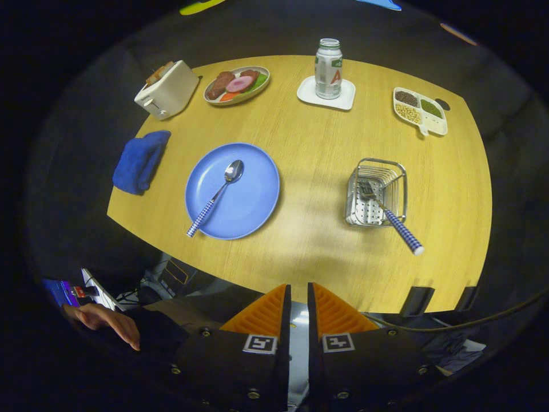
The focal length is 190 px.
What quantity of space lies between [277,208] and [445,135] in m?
0.458

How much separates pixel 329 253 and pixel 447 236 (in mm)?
259

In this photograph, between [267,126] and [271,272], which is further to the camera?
[267,126]

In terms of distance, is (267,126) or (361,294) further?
(267,126)

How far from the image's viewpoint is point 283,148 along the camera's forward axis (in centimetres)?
37.4

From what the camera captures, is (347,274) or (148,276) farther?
(148,276)

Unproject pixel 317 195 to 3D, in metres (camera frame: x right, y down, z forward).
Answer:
(0.079, -0.022, 0.339)

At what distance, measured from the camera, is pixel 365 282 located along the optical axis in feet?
0.936

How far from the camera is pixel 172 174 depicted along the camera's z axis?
17.19 inches

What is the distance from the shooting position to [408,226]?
0.931ft

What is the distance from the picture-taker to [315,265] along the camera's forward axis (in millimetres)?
314

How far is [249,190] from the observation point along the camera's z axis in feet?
1.205

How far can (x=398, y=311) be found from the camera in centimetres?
25.1

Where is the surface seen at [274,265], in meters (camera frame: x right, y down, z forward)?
(-0.002, 0.126, 0.330)

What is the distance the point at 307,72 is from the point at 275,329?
614 mm

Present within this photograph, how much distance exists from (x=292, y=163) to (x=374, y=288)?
32.0 cm

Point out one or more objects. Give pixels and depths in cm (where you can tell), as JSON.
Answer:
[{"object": "toaster", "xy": [166, 90]}, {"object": "blue plate", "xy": [251, 194], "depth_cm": 36.4}, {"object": "divided snack tray", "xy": [420, 111], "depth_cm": 29.7}, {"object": "fork", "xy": [391, 217]}, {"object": "blue cloth", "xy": [140, 161]}, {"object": "spoon", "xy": [217, 196], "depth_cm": 35.9}]

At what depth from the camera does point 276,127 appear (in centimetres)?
38.9
